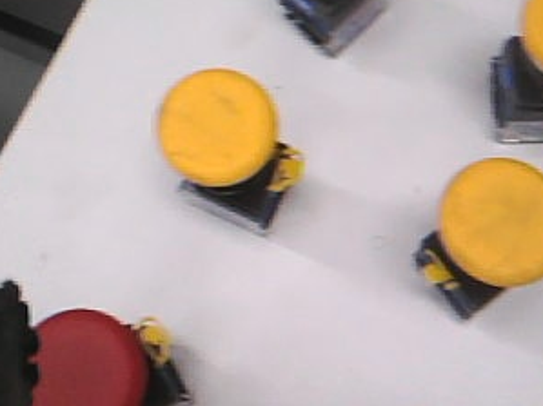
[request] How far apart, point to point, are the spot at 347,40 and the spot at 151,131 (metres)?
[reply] My estimate is 0.086 metres.
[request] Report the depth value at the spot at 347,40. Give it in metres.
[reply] Its depth is about 0.349 metres.
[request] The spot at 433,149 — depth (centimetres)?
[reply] Looks like 34.1 centimetres.
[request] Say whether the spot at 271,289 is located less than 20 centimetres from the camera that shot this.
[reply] No.
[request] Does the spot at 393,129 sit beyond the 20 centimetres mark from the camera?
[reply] Yes.
